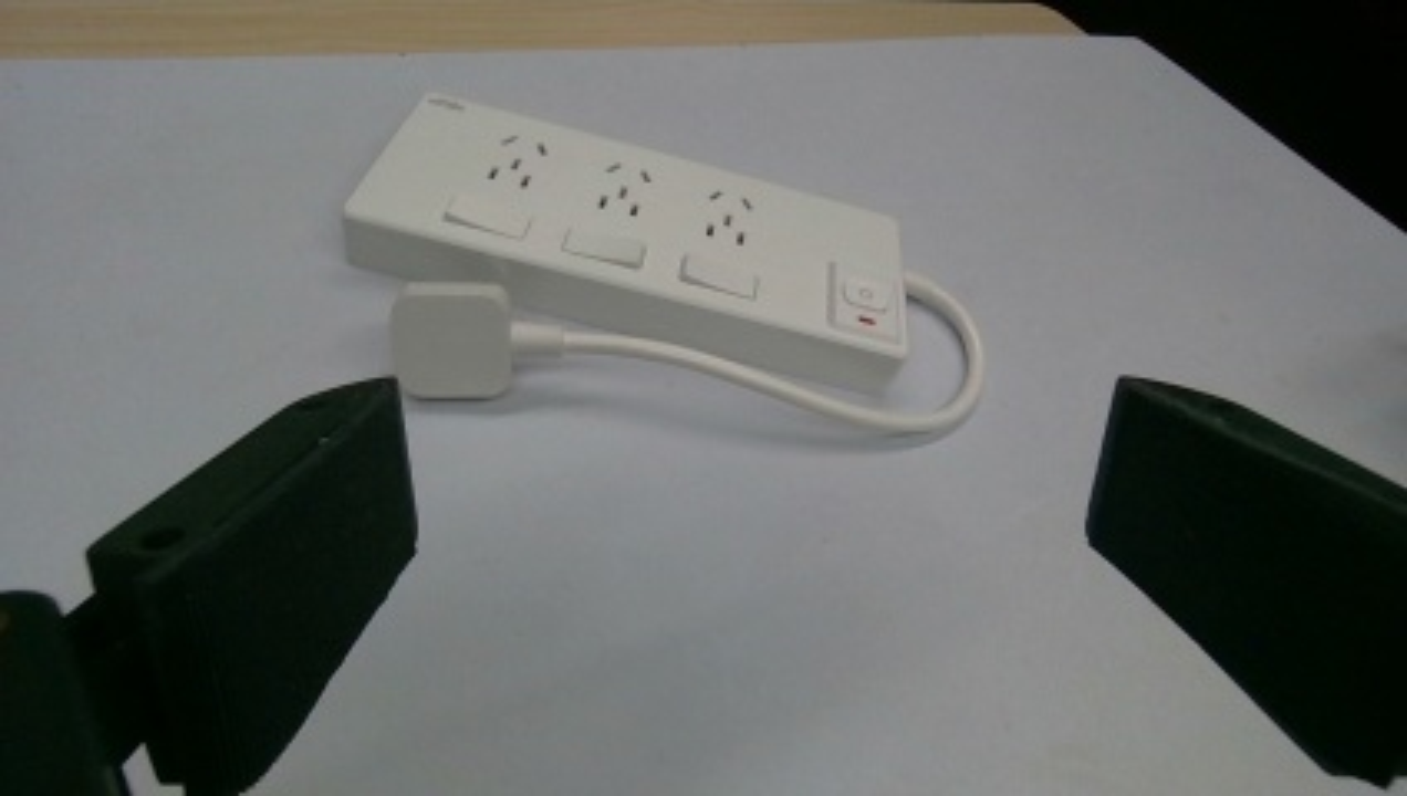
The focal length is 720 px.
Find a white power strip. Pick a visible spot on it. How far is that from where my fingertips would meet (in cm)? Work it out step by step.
Where the fingertips would meet: at (765, 446), depth ≈ 11.4 cm
White power strip: at (642, 243), depth ≈ 27.3 cm
Forward = object depth − fingertip depth = 27.3 − 11.4 = 15.9 cm
Right of the fingertips ≈ -3.3 cm
Down from the fingertips ≈ -6.6 cm
Total distance = √(forward² + right² + down²) = √(15.9² + (-3.3)² + (-6.6)²) = 17.5 cm
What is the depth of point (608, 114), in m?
0.366
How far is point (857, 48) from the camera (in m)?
0.478
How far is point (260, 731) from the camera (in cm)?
6.4
